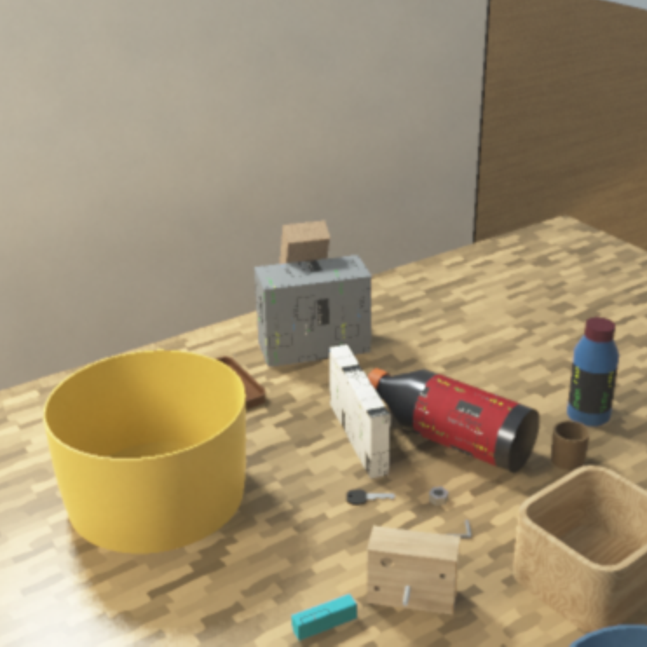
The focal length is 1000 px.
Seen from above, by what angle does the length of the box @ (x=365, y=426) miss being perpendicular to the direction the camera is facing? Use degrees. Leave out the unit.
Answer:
74
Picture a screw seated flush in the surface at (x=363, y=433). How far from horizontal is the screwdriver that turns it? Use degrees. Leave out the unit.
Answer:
0
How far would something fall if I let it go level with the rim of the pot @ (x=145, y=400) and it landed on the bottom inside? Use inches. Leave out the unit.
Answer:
4
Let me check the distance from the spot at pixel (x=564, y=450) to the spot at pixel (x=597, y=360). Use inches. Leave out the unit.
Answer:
4
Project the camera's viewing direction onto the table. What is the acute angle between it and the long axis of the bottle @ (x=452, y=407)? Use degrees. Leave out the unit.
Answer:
52
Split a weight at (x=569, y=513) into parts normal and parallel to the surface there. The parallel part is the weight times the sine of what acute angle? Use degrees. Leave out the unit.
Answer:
90
